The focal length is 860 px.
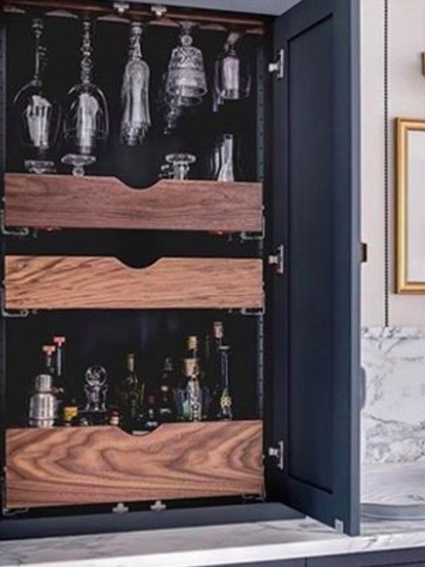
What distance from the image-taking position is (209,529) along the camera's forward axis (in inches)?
78.1

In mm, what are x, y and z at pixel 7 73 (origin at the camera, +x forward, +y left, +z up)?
(2035, 488, 499)

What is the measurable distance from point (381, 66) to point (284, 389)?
1092mm

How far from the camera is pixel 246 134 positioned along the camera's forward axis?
222 cm

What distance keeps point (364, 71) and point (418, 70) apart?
0.63 feet

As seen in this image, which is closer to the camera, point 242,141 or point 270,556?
point 270,556

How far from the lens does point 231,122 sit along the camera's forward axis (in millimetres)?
2223

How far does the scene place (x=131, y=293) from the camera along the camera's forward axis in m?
2.03

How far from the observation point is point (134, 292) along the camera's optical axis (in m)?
2.03

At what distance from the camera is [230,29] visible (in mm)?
2175

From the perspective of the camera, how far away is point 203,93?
2.19 metres

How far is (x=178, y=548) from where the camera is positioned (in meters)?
1.83

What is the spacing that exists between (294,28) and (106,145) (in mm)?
539

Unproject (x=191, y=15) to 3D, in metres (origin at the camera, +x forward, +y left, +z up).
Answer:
(2.09, 0.05, 0.65)

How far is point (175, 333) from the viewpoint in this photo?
2195 mm

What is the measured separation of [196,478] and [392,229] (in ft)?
3.32

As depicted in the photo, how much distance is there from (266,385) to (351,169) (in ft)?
2.07

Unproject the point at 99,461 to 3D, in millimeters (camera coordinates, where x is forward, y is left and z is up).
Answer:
(2000, 262, -411)

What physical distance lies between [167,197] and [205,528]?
773mm
